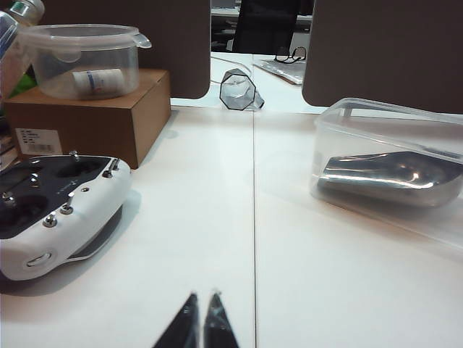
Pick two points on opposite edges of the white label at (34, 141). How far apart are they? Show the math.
Real size ~ 6.0 cm
Edge pixels: (18, 141), (59, 141)
Size in pixels = 59 - 18 = 41 px
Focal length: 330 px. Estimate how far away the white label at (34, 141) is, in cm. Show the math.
Distance from the camera = focal length * real size / size in pixels = 330 * 6.0 / 41 = 48.3 cm
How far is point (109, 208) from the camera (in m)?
0.329
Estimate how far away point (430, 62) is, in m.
0.652
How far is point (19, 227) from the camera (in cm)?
27.3
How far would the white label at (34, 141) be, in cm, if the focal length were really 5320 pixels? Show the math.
Distance from the camera = focal length * real size / size in pixels = 5320 * 6.0 / 41 = 778.5 cm
